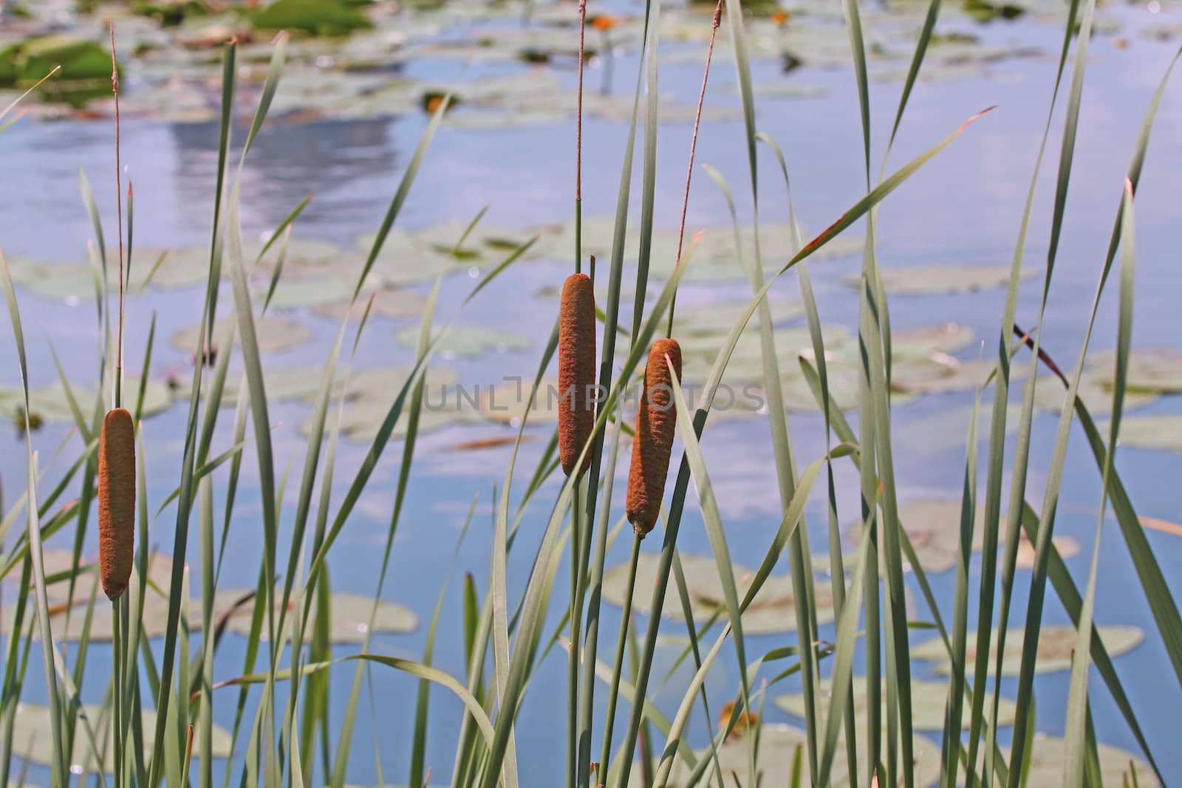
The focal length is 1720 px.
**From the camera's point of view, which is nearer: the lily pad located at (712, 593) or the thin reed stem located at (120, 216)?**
The thin reed stem.

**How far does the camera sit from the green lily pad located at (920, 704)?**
5.5 feet.

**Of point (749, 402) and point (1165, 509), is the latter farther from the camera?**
No.

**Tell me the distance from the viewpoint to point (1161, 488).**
7.0 feet.

